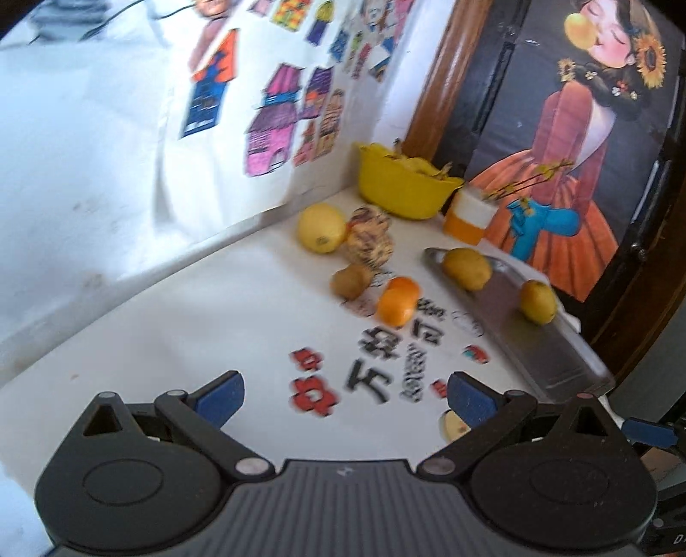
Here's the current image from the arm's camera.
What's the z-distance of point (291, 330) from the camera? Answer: Around 23.5 centimeters
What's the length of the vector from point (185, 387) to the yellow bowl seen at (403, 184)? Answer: Around 46.0 centimeters
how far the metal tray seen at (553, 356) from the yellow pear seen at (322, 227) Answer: Around 32.5 centimeters
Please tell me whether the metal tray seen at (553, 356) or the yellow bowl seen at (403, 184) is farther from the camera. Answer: The yellow bowl
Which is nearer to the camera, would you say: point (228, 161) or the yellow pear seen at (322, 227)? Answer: Point (228, 161)
